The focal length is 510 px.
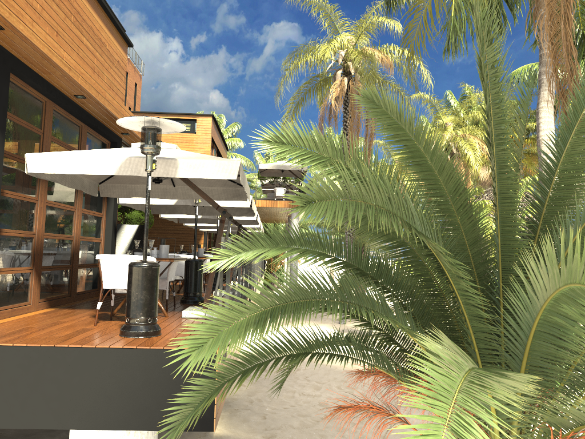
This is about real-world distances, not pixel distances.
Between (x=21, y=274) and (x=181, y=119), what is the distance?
57.9 ft

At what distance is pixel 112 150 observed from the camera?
247 inches

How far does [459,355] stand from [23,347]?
11.9 feet

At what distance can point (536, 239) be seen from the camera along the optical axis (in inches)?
157

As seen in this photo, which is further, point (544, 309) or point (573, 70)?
point (573, 70)

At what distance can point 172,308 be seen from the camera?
7.42 meters

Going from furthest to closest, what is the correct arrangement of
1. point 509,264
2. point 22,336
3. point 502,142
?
point 22,336 > point 509,264 > point 502,142

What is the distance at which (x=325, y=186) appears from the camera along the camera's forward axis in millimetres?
2759

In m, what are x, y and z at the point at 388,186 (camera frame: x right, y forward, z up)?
(0.61, 3.22, 0.15)

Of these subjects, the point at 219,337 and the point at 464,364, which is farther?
the point at 219,337

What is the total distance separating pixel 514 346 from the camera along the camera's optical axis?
393 centimetres

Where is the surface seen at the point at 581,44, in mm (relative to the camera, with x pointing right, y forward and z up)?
(7250, 12691, 4130)

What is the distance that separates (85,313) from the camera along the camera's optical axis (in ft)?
21.7

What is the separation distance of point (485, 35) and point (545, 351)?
2074 mm

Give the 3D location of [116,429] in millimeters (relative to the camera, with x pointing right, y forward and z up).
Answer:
(-1514, 4364, -1892)

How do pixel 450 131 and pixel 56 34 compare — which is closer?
pixel 56 34

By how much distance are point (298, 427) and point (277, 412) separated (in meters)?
0.84

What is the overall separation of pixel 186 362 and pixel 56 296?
5.18m

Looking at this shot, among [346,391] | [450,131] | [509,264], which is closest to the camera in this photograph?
[509,264]

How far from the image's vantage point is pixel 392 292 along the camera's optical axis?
4378 millimetres

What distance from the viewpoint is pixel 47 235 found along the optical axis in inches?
275

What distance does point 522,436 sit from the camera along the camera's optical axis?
381cm

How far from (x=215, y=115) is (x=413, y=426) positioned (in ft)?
153
